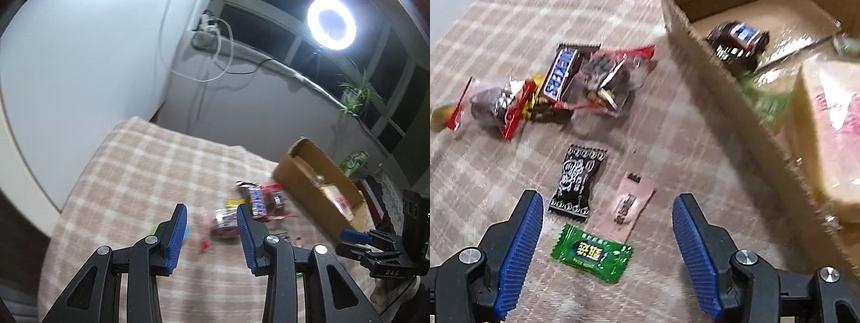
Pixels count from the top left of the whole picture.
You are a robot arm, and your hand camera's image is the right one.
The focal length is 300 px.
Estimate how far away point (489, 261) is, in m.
0.075
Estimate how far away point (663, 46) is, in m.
0.253
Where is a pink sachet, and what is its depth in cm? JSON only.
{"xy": [628, 205], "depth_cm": 18.3}
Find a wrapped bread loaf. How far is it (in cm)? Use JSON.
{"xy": [856, 136], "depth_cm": 11.9}
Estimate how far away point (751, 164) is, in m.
0.179
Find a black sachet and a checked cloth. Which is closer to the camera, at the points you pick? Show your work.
Black sachet: pixel (579, 180), depth ≈ 19.5 cm
Checked cloth: pixel (434, 185), depth ≈ 23.4 cm
Compare the depths: 19.5 < 23.4
Closer to the camera: black sachet
